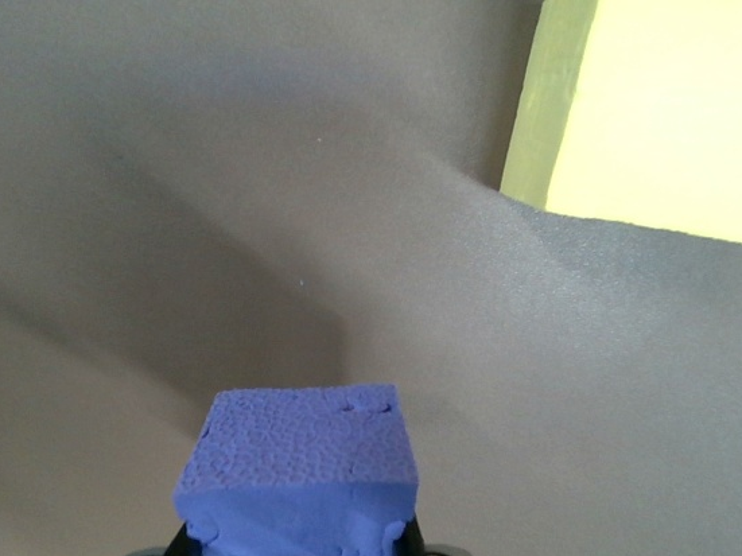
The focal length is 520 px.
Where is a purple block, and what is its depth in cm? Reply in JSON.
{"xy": [296, 492], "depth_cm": 12.6}
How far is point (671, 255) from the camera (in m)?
0.195
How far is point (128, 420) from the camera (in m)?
0.235
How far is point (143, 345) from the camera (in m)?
0.223
